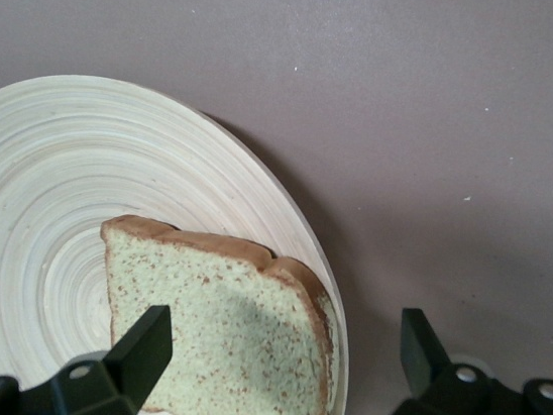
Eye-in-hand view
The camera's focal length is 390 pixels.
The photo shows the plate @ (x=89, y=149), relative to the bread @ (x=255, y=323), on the left.
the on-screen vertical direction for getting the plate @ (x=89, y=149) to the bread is down
